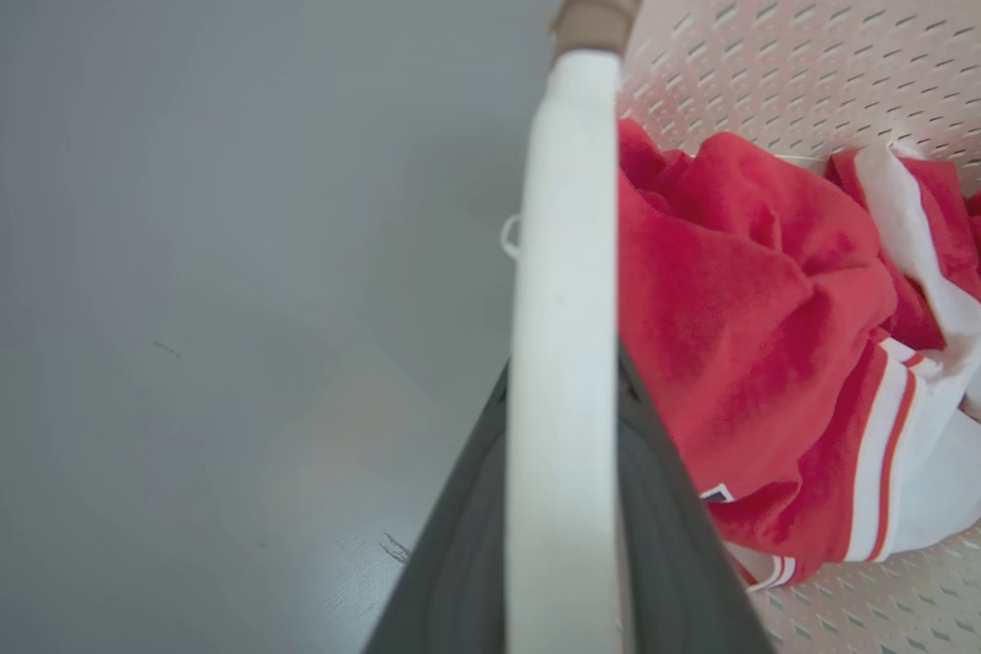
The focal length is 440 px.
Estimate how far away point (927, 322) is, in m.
0.16
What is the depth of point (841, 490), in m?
0.14
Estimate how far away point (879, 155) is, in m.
0.16
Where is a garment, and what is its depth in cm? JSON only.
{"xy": [843, 466], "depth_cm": 13.8}
